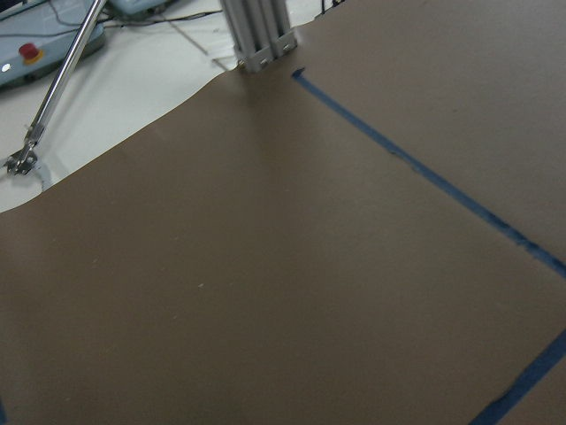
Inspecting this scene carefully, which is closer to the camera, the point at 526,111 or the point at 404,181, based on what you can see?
the point at 404,181

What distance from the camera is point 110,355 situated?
0.324 meters

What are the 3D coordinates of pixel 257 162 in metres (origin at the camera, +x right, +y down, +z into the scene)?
(-0.026, -0.053, 0.416)

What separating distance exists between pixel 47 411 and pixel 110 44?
716 millimetres

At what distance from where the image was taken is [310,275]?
1.095 feet

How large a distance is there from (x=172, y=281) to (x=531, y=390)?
27.5 centimetres

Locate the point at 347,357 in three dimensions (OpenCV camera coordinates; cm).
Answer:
(4.5, 10.1, 29.3)

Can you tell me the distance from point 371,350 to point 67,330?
247mm

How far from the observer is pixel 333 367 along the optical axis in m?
0.290

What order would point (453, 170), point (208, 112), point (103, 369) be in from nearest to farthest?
1. point (103, 369)
2. point (453, 170)
3. point (208, 112)

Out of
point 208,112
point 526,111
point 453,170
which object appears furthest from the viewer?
point 208,112

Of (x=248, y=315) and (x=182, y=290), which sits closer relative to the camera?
(x=248, y=315)

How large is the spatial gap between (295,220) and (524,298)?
0.186 metres

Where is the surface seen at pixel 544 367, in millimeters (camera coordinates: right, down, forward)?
(171, 100, 268)

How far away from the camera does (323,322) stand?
31.0 centimetres

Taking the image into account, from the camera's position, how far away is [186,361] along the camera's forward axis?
12.24 inches

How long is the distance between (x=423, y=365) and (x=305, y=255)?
122 mm

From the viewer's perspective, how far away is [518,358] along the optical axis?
27.3 cm

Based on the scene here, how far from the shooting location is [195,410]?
0.950 feet

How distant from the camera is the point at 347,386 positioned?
282mm

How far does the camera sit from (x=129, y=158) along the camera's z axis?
45.1cm

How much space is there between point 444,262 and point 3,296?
1.267ft

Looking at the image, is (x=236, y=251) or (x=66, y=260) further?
(x=66, y=260)
